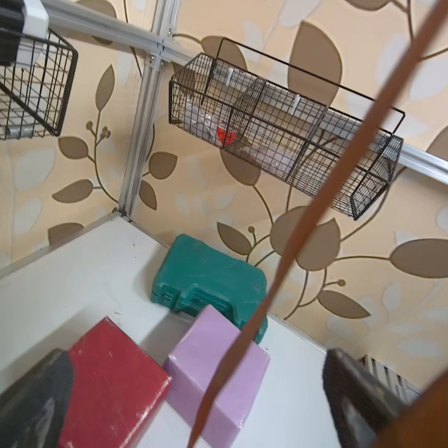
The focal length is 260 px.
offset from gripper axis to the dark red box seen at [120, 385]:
Left 4 in; down 9 in.
